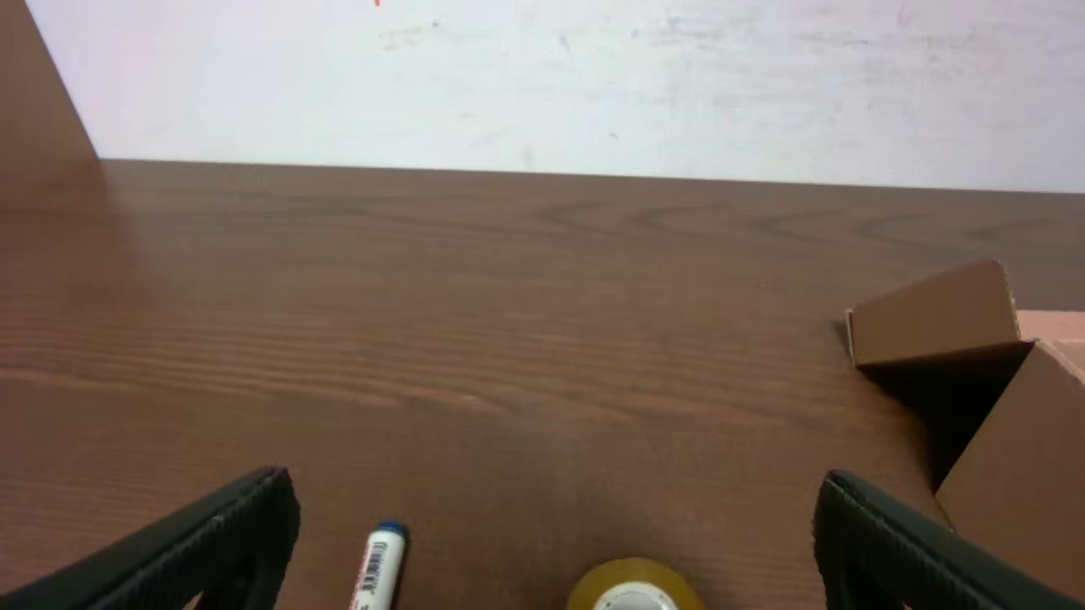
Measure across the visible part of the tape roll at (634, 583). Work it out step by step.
True size ≈ 4.2 cm
Edge pixels: (578, 583), (687, 583)
Size in the image = 687 - 578 = 109 px
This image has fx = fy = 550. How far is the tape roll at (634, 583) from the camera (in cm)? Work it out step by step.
Distance from the camera = focal length · true size / size in the image = 550 · 4.2 / 109 = 21.2 cm
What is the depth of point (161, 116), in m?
0.576
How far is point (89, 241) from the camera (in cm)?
47.3
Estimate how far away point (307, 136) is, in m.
0.574
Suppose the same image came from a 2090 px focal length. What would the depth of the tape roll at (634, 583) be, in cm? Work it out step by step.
Distance from the camera = focal length · true size / size in the image = 2090 · 4.2 / 109 = 80.5 cm
